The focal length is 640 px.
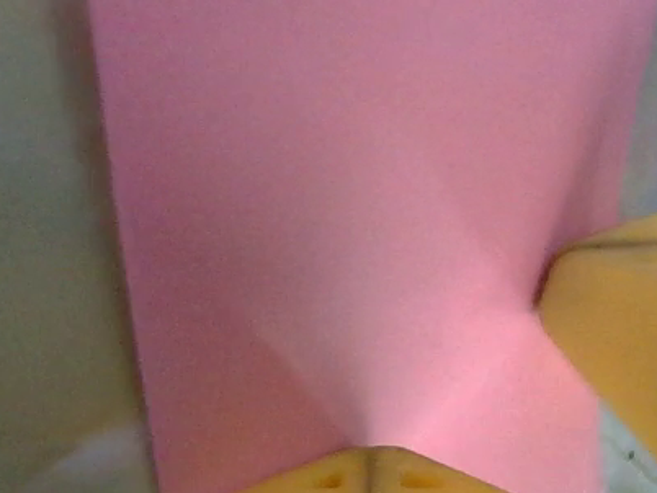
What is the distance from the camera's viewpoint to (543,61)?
0.090m

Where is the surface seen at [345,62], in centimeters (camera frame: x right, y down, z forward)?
(0.2, -1.9, 6.7)

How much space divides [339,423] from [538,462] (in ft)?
0.245

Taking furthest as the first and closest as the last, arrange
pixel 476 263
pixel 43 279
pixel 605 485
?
pixel 605 485, pixel 476 263, pixel 43 279

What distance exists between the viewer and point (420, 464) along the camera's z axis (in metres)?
0.083

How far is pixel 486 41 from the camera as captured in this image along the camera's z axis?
80 mm

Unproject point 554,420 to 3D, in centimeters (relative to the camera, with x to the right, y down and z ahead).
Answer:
(5.0, 3.8, 13.8)

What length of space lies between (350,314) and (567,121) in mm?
50

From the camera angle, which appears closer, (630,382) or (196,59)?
(196,59)

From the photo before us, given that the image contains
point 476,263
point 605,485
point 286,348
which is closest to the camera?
point 286,348

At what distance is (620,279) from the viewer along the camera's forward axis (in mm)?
99

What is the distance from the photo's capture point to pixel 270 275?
0.229 ft

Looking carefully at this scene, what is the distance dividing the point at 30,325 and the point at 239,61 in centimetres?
2.9

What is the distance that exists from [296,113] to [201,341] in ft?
0.083

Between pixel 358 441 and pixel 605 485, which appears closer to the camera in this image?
pixel 358 441

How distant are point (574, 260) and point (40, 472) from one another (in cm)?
8.5

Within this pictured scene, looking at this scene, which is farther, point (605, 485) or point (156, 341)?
point (605, 485)

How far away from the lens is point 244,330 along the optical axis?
0.070 metres

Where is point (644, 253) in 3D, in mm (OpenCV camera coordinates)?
(52, 1, 102)

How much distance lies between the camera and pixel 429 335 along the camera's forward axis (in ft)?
0.306

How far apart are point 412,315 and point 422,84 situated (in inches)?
1.26

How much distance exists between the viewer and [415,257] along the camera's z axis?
3.35 inches

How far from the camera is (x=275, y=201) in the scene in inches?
2.63
